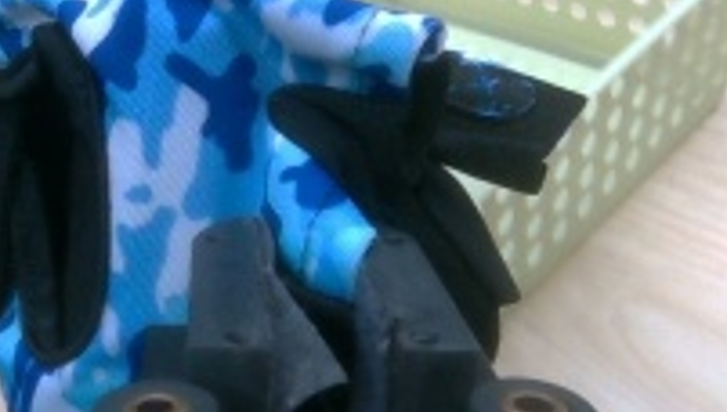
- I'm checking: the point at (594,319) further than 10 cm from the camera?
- Yes.
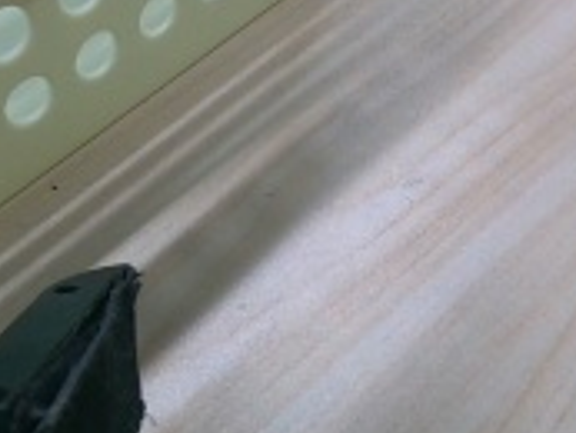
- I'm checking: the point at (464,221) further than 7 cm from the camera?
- Yes.
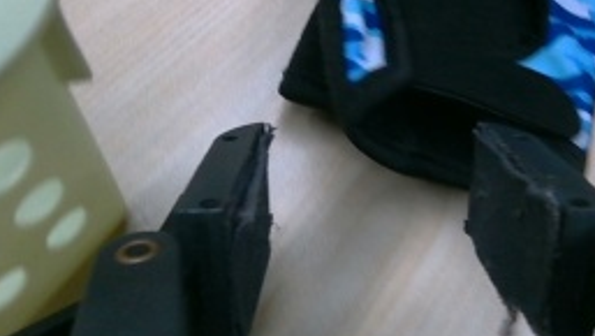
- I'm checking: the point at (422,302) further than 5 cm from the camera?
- Yes.
